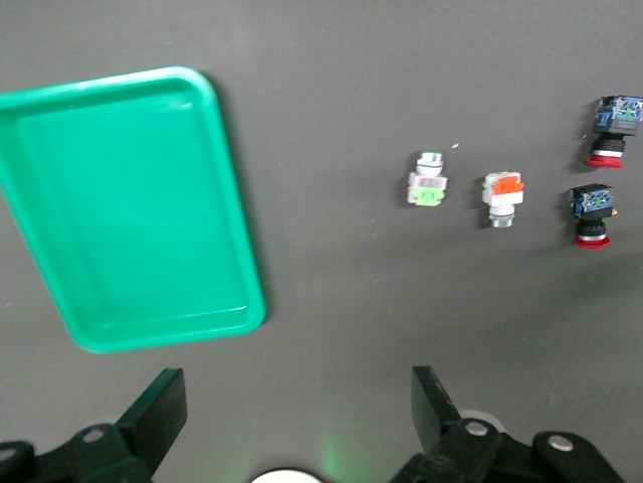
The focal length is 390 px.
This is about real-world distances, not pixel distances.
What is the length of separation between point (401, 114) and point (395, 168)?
0.205ft

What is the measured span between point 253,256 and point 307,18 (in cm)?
28.1

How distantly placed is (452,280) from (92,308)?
490 millimetres

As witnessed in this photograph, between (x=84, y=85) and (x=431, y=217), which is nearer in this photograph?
(x=84, y=85)

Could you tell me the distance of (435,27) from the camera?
41.5cm

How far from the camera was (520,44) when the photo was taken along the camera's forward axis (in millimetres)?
422

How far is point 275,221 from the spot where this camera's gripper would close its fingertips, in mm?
345

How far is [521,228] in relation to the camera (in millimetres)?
502

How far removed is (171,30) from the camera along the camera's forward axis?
41.2 centimetres

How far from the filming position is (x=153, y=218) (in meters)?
0.49

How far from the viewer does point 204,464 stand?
64.8 cm

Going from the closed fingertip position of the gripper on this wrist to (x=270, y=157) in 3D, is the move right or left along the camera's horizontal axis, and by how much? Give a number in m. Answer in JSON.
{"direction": "left", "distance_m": 0.054}

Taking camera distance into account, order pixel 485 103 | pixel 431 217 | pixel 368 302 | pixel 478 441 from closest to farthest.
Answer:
1. pixel 478 441
2. pixel 485 103
3. pixel 431 217
4. pixel 368 302

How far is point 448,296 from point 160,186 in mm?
402

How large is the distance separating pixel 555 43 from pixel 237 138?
14.48 inches

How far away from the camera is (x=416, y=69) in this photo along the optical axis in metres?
0.43

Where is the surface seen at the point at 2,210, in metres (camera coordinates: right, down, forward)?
(-0.400, -0.043, 0.480)

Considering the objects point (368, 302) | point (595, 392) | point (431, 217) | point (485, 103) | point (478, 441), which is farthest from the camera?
point (595, 392)

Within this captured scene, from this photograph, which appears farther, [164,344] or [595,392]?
[595,392]

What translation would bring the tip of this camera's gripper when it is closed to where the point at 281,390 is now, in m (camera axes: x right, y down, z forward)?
(-0.055, 0.159, 0.428)

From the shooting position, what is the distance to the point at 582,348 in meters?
0.57

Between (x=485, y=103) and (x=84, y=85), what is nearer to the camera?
(x=84, y=85)

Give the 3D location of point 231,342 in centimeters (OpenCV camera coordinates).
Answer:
(-13.3, 13.9, 55.8)

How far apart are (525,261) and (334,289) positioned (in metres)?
0.26

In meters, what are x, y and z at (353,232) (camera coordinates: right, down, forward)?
(0.037, -0.016, 0.500)

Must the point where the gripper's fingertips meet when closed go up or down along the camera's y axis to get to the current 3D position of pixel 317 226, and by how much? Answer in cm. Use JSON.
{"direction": "up", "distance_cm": 8.6}

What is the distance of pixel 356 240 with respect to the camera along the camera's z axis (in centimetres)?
50.4
